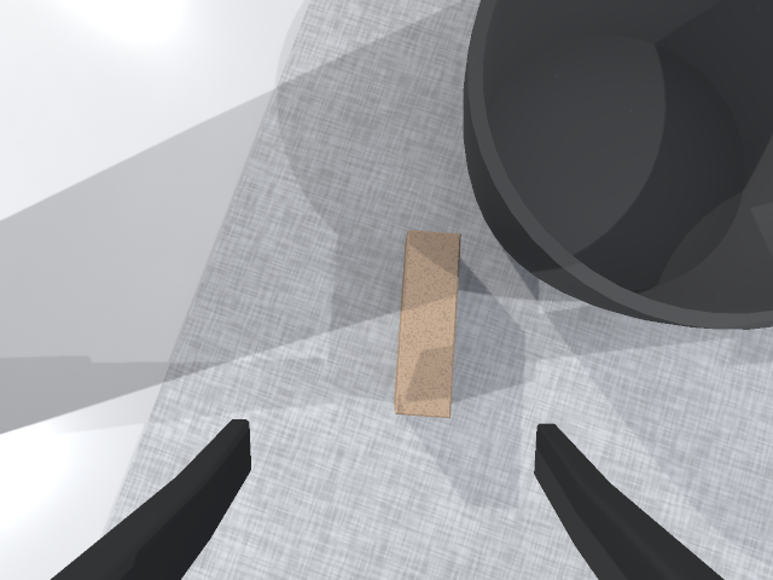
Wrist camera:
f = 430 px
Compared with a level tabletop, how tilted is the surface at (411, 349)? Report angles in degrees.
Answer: 0 degrees
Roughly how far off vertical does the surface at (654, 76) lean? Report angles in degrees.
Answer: 90 degrees
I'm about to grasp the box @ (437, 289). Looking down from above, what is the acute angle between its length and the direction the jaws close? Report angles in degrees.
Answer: 86 degrees
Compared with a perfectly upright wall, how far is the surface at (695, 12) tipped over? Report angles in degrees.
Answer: 15 degrees
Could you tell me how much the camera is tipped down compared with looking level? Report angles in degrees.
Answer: 85 degrees
